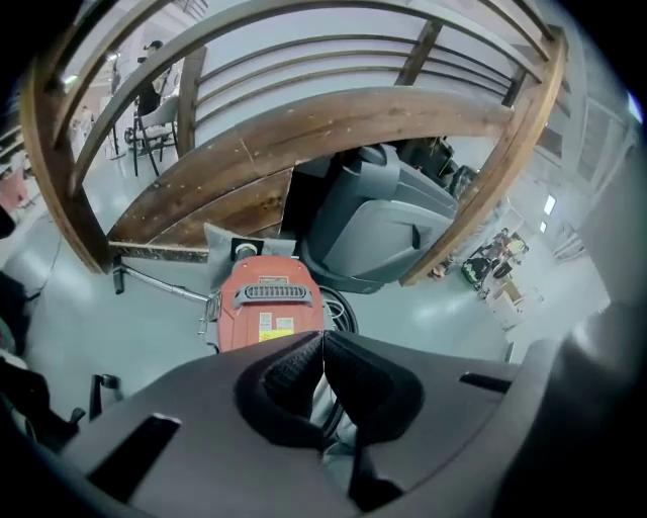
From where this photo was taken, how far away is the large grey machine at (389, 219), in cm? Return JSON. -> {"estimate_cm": 53.5}
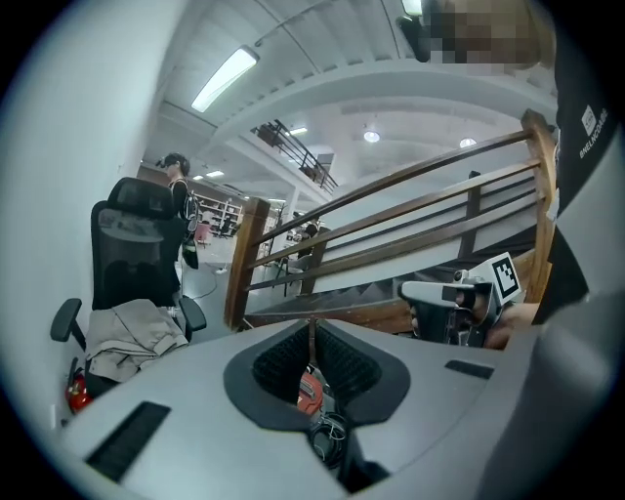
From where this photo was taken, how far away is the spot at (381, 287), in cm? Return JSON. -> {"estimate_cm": 171.6}
